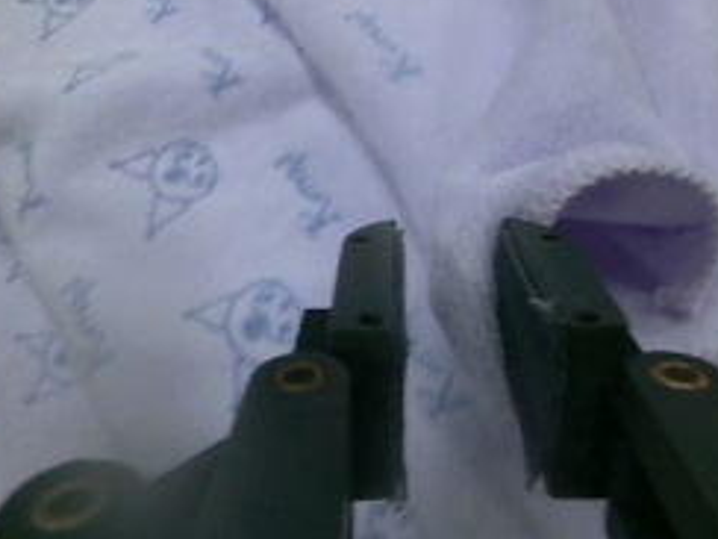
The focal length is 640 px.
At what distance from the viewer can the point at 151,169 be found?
169 mm

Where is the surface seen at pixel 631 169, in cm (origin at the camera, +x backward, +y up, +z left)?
(-10.9, 1.7, -4.8)

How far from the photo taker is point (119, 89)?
0.173m

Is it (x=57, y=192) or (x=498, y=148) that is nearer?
(x=498, y=148)

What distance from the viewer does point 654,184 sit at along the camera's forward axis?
11.3cm

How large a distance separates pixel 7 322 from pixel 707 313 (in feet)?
0.666

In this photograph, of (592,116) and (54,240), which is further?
(54,240)

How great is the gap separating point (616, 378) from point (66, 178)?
14.9 cm

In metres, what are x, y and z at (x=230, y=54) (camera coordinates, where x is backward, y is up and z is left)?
(-0.175, 0.059, 0.035)

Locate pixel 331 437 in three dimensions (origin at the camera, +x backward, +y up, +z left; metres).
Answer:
(-0.063, -0.016, 0.003)

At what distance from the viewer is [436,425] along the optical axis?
11.0cm

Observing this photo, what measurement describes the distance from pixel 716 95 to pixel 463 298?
0.106m

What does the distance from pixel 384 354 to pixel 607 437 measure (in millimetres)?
29

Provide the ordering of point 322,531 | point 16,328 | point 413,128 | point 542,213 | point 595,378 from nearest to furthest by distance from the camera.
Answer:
point 322,531 → point 595,378 → point 542,213 → point 413,128 → point 16,328

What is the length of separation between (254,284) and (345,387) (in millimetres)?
79

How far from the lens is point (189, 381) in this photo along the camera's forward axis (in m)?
0.141

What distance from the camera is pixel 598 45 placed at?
0.139 metres

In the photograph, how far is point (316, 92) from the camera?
0.563 ft

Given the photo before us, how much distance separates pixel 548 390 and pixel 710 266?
0.202 feet

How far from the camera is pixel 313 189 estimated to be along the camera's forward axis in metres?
0.160

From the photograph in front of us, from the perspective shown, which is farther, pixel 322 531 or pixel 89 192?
pixel 89 192

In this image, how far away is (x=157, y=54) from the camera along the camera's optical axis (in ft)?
0.586

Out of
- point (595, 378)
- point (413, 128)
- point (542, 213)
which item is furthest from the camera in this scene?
point (413, 128)
